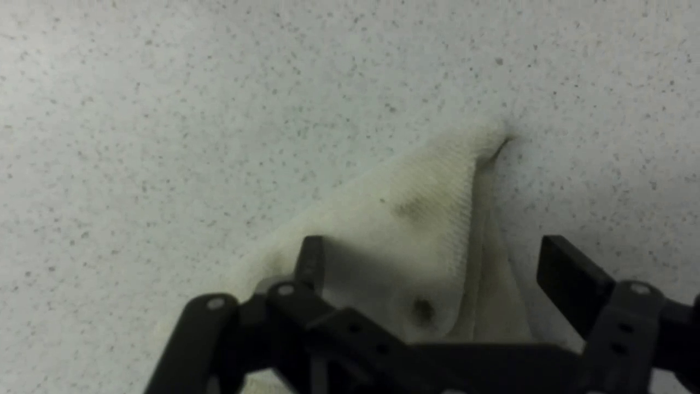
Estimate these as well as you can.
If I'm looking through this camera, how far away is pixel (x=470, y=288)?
16.9 centimetres.
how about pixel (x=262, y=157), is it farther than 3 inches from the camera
Yes.
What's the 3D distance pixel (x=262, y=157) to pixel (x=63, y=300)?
10.4 centimetres.
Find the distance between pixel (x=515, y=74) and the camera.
16.6 centimetres.
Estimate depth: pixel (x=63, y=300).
16.9 centimetres.
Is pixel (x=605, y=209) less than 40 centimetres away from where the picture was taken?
Yes.
